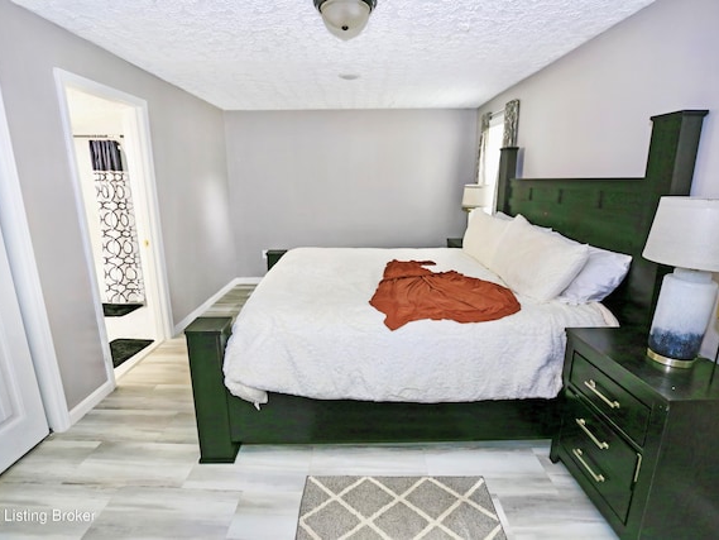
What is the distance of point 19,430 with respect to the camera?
6.45 feet

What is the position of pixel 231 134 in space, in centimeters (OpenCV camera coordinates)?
(-171, -181, 483)

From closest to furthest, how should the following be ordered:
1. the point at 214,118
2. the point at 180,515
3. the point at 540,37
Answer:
the point at 180,515, the point at 540,37, the point at 214,118

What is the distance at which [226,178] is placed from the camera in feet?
16.2

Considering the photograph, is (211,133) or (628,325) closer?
(628,325)

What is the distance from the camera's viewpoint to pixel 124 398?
2541 mm

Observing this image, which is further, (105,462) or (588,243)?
(588,243)

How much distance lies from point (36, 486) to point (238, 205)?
12.5 feet

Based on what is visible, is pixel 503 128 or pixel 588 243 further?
pixel 503 128

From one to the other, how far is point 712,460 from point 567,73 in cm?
249

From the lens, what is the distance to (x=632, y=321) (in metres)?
1.94

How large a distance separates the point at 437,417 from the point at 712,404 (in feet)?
3.67

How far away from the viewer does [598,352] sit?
5.15ft

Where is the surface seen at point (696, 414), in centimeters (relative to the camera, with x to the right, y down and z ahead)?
(116, 49, 124)

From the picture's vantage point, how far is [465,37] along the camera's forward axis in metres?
2.29

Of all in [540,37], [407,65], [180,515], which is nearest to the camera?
[180,515]

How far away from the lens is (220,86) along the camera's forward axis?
350 cm

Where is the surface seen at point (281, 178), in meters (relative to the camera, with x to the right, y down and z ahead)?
(-1.08, -1.25, 4.96)

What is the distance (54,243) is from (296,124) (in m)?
3.33

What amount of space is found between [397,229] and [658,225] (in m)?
3.79

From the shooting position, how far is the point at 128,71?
2774mm

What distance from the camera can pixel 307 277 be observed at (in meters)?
2.69

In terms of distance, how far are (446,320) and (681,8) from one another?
1834 mm
